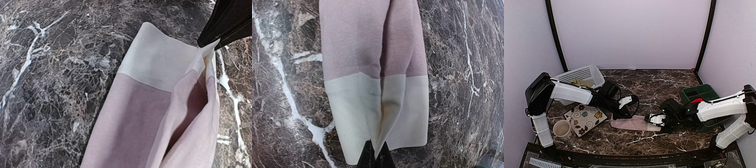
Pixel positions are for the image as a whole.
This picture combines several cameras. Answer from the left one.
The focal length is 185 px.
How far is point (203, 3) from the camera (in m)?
0.250
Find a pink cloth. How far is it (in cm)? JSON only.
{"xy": [135, 144], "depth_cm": 15.4}
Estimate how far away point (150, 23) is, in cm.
20.8
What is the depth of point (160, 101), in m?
0.172
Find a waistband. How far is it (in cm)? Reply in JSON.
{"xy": [162, 57], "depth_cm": 19.1}
